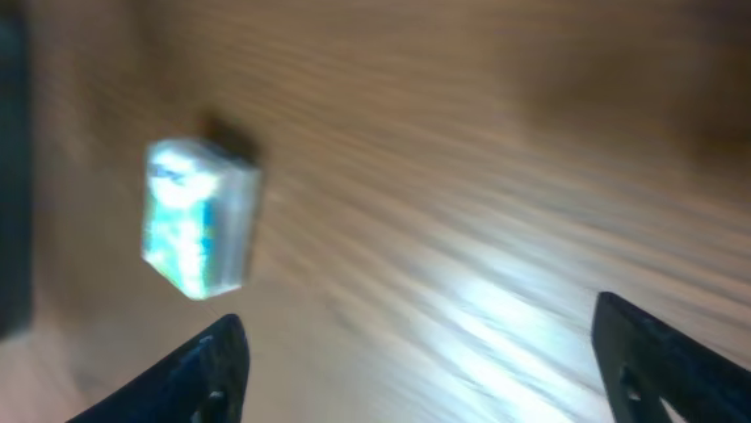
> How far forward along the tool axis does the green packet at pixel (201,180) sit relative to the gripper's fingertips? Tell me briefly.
About 4.8 inches.
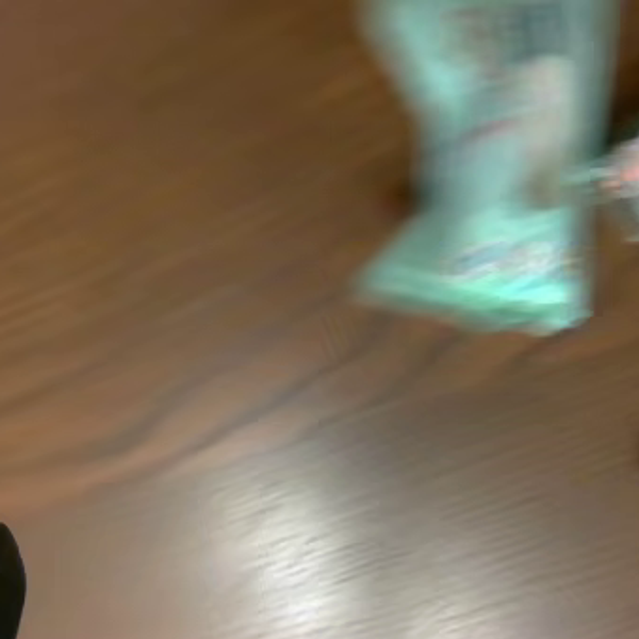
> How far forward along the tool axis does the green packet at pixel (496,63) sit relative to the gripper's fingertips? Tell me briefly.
About 5.6 inches.
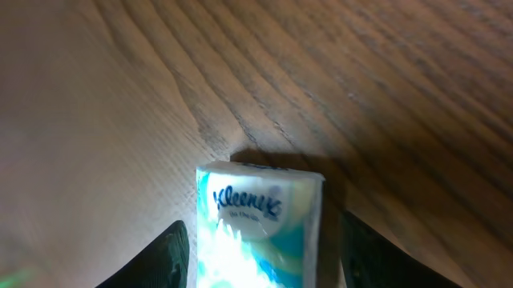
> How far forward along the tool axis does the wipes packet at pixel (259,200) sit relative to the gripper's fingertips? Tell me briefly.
About 0.4 inches.
